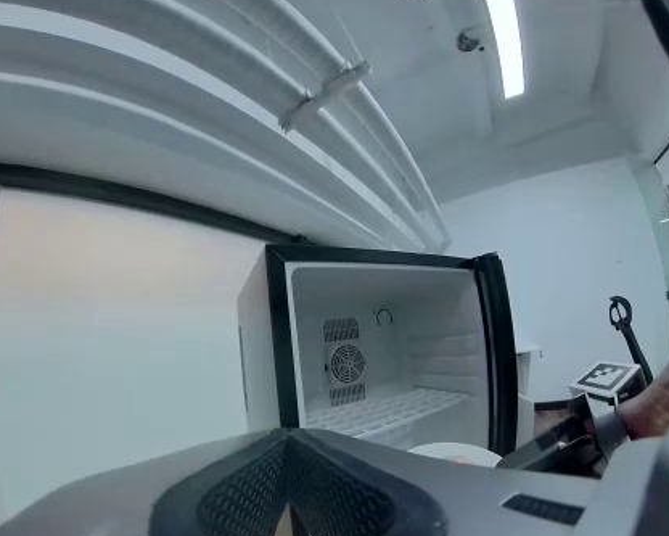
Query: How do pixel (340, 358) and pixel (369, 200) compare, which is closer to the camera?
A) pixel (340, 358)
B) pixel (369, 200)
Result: A
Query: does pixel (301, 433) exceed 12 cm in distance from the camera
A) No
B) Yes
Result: A
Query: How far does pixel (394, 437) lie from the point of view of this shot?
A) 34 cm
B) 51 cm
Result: B
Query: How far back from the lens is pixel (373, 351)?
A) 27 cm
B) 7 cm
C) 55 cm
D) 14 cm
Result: C
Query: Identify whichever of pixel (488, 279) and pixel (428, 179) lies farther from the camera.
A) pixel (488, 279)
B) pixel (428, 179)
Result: B
